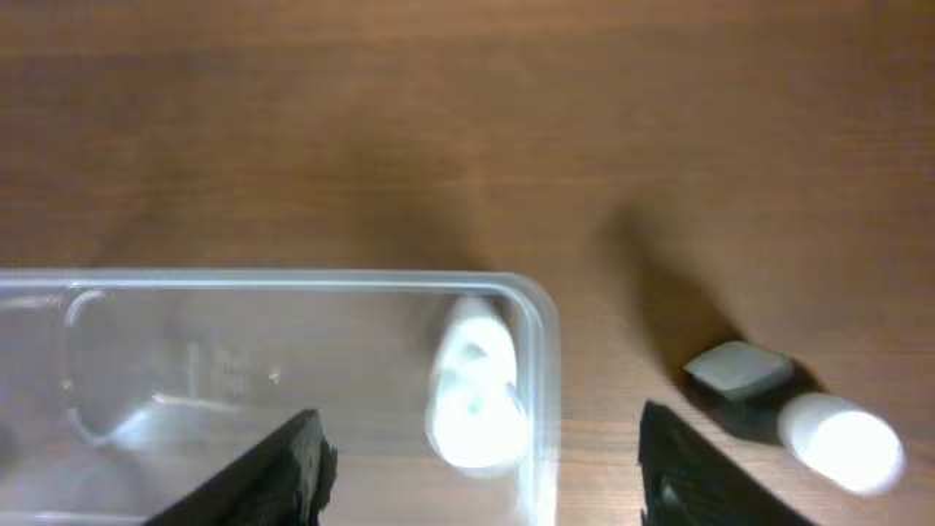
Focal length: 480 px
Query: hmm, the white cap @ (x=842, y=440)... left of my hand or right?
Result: right
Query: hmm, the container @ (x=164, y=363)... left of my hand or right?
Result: left
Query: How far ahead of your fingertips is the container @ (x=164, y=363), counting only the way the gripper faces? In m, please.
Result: approx. 0.179m
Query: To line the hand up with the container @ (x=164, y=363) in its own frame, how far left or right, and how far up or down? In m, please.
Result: 0.197m to the left, then 0.117m down
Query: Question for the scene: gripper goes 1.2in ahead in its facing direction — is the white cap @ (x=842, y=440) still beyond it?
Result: yes
